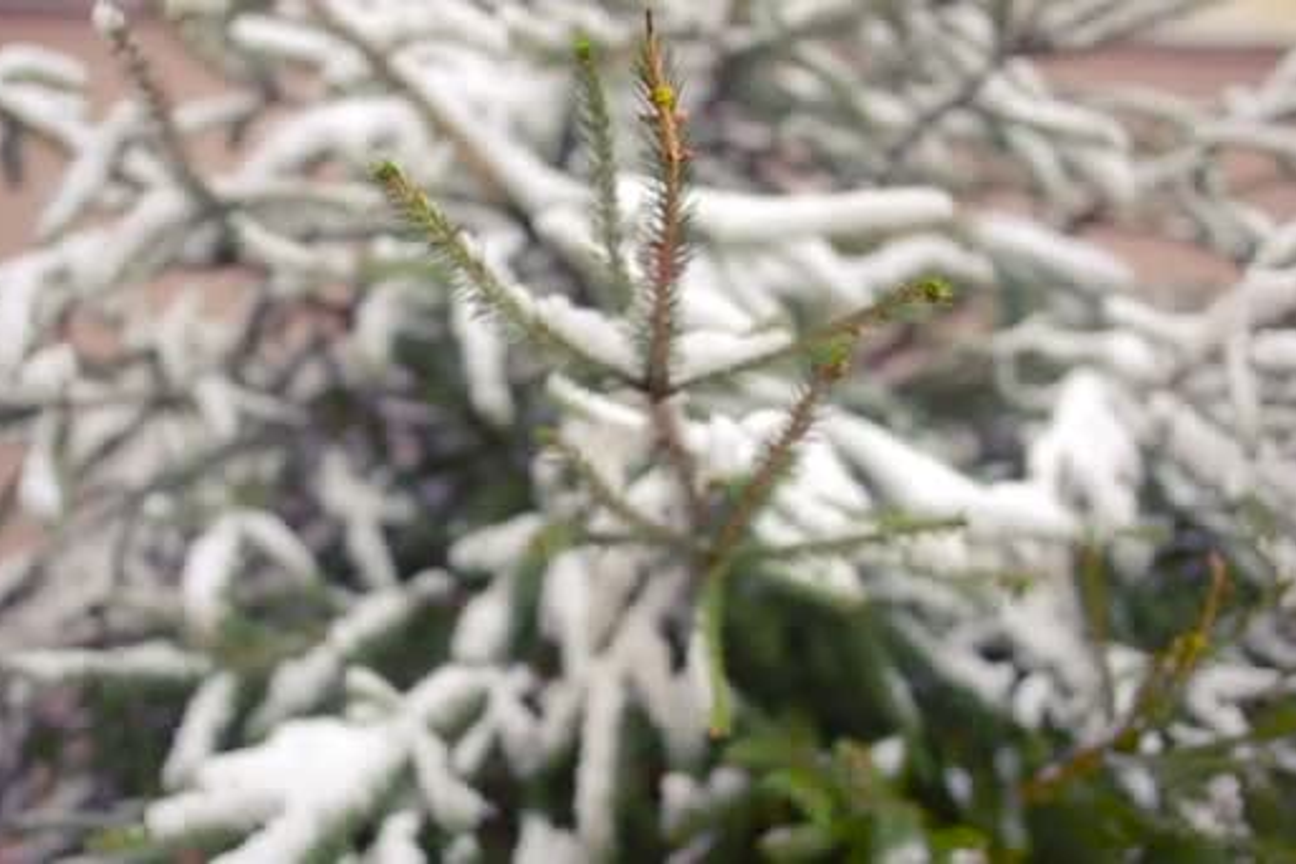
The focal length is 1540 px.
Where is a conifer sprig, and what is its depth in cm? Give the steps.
Location: (668, 253)
Endpoints: (648, 16), (693, 521)
Apparent size = √((693 − 648)² + (521 − 16)²) = 507 px
Physical size ≈ 22.0 cm
Distance = focal length × physical size ÷ apparent size = 1540 × 22.0 ÷ 507 = 66.8 cm
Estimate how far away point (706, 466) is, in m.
0.876
